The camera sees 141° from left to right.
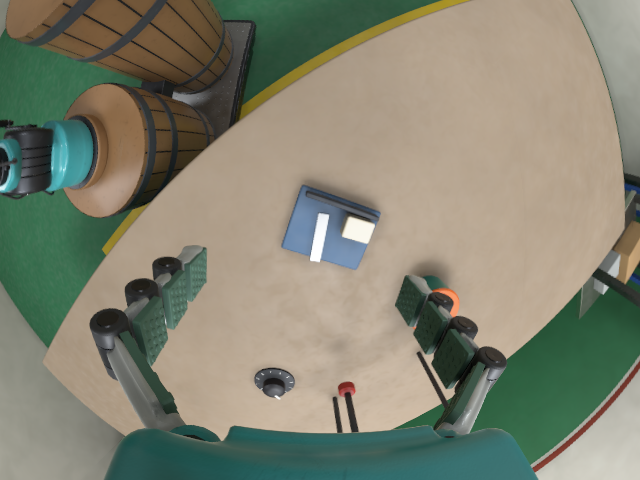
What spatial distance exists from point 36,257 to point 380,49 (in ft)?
8.767

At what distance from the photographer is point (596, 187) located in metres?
0.484

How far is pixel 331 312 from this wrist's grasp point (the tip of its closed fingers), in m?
0.404

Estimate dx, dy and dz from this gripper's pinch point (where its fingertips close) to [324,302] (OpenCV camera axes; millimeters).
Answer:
(17, 104, 372)

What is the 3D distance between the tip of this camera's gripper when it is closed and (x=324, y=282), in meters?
0.361

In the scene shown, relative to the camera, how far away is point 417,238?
19.20 inches

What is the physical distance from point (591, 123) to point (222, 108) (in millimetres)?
1372

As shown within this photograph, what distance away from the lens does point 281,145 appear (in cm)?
41.2

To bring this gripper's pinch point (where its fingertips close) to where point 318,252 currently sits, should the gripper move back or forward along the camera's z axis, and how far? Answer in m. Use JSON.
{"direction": "forward", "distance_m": 0.316}

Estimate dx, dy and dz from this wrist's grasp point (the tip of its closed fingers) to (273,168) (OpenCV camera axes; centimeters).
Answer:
(-7.1, -14.3, 27.7)

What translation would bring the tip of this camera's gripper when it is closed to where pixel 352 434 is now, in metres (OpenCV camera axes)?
(0.014, 0.016, -0.106)

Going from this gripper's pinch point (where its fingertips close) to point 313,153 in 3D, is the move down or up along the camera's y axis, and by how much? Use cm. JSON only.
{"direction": "up", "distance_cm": 16.8}

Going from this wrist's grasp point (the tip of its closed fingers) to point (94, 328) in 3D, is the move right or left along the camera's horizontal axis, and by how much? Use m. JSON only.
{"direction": "left", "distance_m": 0.064}

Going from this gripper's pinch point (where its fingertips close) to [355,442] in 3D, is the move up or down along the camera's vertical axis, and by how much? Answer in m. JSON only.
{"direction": "down", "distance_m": 0.017}

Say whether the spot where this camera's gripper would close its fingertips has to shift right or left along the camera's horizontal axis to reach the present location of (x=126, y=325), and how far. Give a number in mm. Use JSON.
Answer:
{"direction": "left", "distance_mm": 56}

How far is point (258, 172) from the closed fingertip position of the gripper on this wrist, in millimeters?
324

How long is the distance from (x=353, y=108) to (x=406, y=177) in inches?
6.10

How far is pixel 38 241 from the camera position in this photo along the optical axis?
120.3 centimetres

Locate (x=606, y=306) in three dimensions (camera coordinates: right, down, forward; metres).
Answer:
(2.568, 0.596, 1.250)

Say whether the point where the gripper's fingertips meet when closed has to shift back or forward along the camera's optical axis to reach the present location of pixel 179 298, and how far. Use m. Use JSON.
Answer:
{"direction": "back", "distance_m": 0.046}
